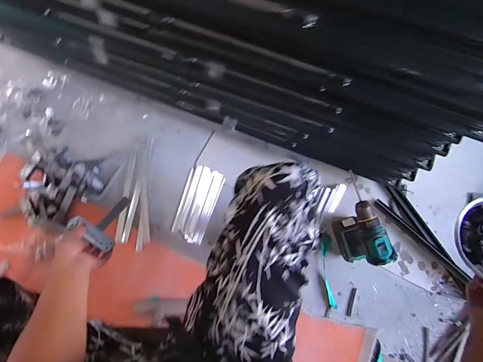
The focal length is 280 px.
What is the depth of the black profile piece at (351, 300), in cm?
82.7
